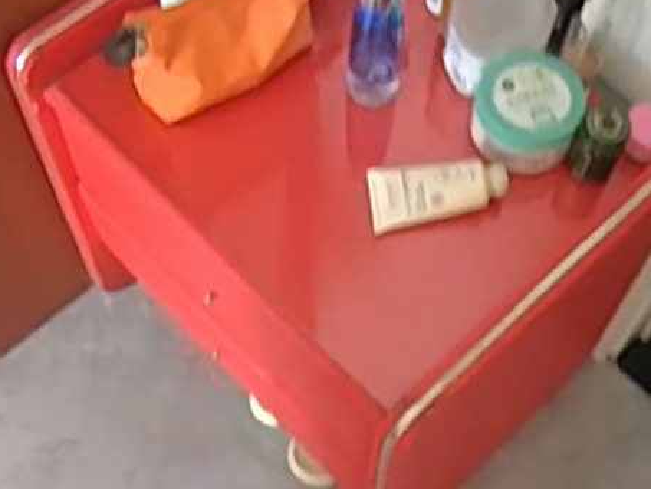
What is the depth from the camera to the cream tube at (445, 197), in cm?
94.7
